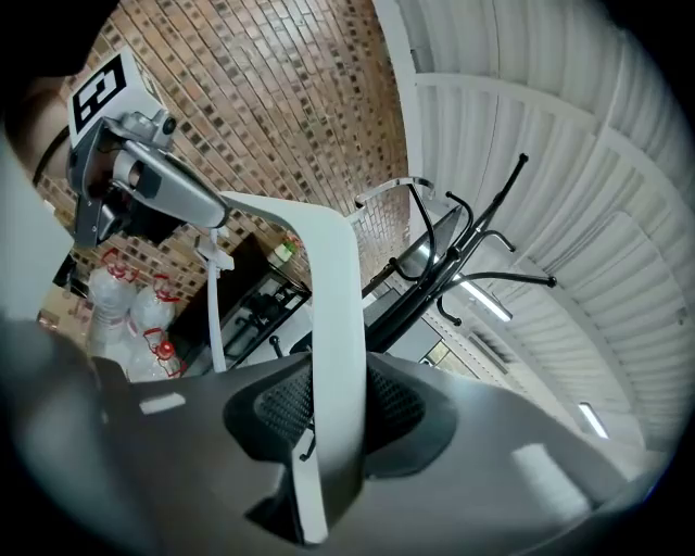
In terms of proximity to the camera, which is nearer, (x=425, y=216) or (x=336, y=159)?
(x=425, y=216)

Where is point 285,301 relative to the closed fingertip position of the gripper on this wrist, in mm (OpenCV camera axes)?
(-328, 106, 772)

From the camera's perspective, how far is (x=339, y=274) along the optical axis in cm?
10.3

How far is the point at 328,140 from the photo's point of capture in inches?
32.43

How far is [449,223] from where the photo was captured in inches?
18.16

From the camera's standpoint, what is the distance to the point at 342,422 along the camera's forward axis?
6.7cm

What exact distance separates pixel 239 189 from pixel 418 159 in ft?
5.164

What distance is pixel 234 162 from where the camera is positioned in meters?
0.618

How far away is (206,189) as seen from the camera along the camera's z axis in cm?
9.8

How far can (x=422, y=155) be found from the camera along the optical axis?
1495 mm

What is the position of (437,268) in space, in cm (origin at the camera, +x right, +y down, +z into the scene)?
(18.2, -0.8, 30.1)

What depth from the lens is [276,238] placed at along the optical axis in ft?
3.439

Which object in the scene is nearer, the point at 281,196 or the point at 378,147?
the point at 281,196

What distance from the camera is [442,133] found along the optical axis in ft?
3.683

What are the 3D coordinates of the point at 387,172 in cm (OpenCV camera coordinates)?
(35.3, -84.7, 123.3)

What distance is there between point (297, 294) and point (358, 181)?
36.52 inches

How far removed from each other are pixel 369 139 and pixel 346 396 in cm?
133.9

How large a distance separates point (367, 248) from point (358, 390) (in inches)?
68.82

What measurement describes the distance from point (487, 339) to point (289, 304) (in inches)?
167.35

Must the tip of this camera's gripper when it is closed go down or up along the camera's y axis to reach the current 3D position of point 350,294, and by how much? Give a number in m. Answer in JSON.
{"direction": "up", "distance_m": 0.040}

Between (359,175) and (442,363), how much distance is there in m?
5.751

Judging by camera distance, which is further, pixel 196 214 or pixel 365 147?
pixel 365 147

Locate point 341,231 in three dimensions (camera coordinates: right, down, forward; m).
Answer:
(-0.003, -0.029, 0.115)

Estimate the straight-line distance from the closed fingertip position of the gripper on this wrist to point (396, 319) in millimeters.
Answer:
208

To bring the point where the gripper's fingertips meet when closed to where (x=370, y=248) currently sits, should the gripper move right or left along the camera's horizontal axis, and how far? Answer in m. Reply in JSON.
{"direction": "right", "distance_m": 0.294}

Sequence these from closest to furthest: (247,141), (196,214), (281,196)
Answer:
(196,214) → (247,141) → (281,196)

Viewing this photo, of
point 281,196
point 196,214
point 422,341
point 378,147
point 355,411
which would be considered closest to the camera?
point 355,411
